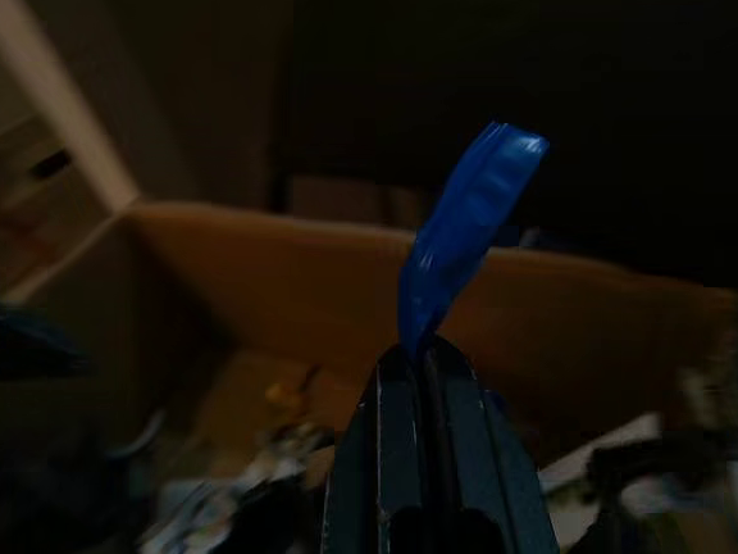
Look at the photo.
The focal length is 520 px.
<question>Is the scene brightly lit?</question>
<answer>No, it is dimly lit.</answer>
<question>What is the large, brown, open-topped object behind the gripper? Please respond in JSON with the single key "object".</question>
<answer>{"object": "cardboard box"}</answer>
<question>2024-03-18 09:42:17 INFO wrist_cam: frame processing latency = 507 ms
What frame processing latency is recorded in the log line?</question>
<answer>507 ms</answer>
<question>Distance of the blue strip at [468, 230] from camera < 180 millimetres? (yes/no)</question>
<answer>Yes</answer>
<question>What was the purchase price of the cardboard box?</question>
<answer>The photo cannot show its price.</answer>
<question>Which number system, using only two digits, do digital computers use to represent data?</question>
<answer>The binary system.</answer>
